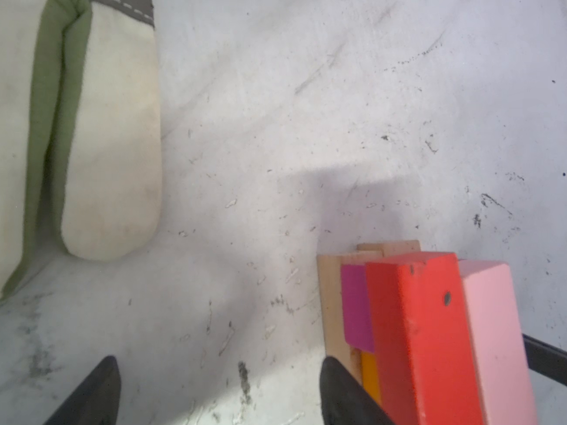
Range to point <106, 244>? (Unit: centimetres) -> ~8.4 cm
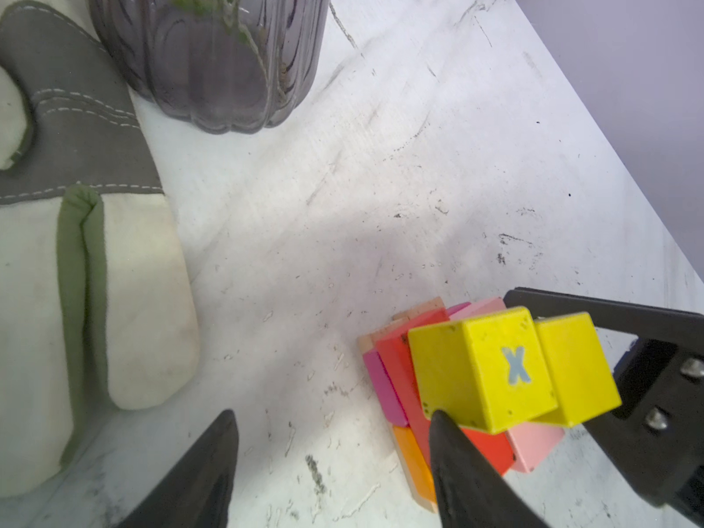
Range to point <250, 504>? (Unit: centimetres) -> ~11.5 cm
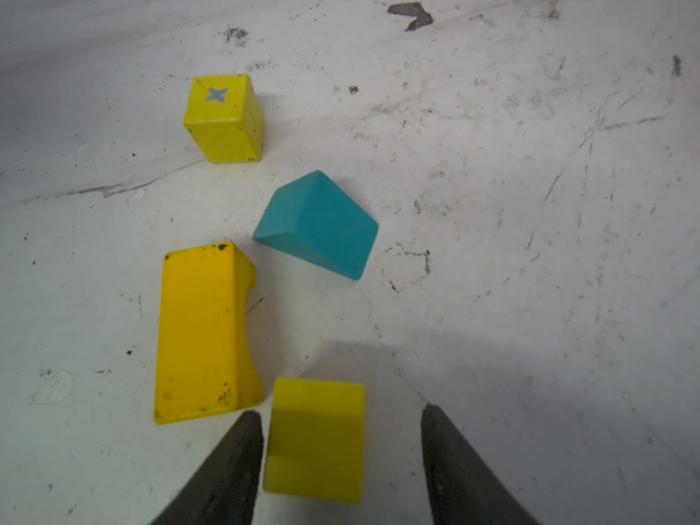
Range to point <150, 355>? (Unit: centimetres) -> ~13.1 cm
